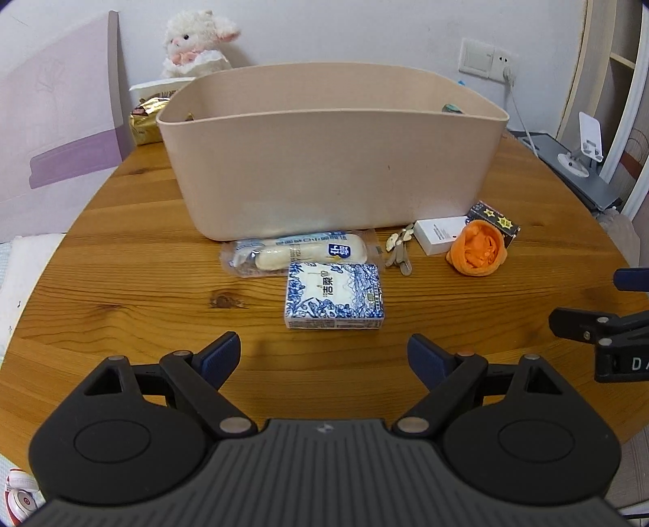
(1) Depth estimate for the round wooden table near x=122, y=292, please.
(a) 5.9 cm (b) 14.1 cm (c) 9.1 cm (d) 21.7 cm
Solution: d
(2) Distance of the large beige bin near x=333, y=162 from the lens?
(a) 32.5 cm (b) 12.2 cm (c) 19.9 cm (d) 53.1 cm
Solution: c
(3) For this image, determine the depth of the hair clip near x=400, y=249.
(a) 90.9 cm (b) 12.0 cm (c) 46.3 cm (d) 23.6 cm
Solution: d
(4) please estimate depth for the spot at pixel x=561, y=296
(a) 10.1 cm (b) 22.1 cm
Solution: b
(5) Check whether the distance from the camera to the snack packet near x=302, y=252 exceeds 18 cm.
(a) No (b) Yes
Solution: b
